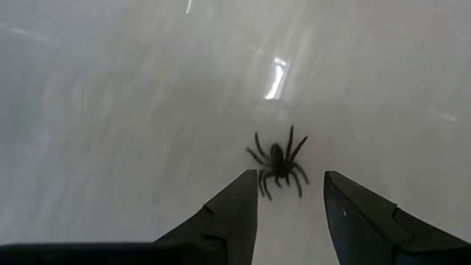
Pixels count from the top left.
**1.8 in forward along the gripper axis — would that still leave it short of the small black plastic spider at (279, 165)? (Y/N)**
N.

